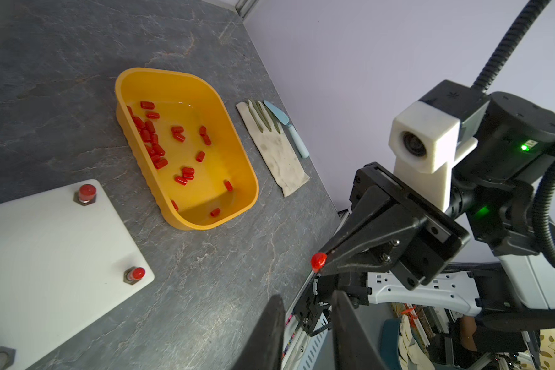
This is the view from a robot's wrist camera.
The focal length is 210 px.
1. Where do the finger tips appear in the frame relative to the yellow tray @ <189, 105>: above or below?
below
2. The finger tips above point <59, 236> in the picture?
no
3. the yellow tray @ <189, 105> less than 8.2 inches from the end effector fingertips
no
